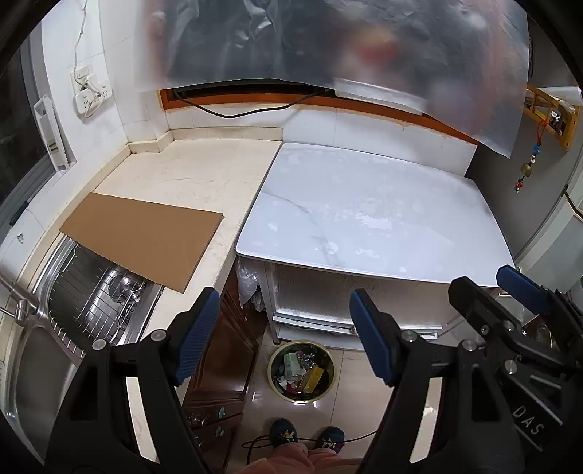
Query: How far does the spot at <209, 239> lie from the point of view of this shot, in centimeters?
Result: Roughly 37.3cm
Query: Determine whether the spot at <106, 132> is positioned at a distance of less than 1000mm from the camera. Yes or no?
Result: Yes
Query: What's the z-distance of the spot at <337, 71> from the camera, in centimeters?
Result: Roughly 40.7cm
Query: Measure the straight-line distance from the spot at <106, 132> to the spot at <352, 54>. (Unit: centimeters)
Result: Roughly 74.1cm
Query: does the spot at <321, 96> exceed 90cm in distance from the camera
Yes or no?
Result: No
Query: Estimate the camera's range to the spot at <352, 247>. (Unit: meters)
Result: Roughly 0.375m
